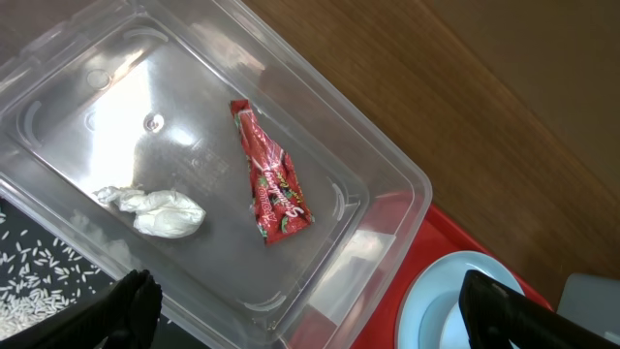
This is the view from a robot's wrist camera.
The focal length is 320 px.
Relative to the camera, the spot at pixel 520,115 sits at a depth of 448mm.
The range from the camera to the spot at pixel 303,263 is 307mm.
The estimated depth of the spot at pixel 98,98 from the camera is 274mm.
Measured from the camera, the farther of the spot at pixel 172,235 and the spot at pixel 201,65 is the spot at pixel 201,65.
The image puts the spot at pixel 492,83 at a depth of 440mm.
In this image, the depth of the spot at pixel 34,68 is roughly 260mm.
